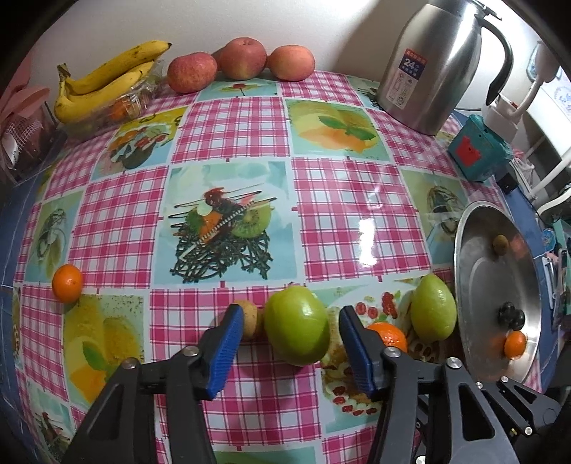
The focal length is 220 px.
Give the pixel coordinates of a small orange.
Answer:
(67, 283)

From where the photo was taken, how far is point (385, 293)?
16.4 cm

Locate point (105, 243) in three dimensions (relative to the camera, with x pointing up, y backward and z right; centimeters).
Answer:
(0.8, -15.3, -17.3)

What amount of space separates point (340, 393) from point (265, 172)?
0.645 ft

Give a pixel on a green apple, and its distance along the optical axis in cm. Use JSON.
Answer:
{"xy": [296, 325], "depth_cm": 11.5}

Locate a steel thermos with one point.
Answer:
[435, 60]

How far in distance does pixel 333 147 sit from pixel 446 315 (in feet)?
0.635

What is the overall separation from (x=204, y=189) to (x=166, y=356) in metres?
0.143

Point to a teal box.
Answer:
(480, 151)

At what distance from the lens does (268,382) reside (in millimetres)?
133

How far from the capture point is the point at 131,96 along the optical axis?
0.181 metres

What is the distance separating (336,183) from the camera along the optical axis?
7.75 inches

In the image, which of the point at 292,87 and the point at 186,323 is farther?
the point at 292,87

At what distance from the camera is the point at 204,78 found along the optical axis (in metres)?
0.227

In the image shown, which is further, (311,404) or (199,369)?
(311,404)

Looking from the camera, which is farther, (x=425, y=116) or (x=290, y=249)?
(x=425, y=116)

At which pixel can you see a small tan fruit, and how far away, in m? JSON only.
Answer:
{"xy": [250, 317], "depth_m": 0.127}

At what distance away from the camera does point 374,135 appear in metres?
0.233

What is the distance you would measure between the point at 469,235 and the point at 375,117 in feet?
0.657

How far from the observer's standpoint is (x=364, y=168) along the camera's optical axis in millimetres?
210

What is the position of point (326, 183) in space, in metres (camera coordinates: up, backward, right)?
(0.063, -0.196, 0.034)

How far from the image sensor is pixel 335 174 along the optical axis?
20.2cm
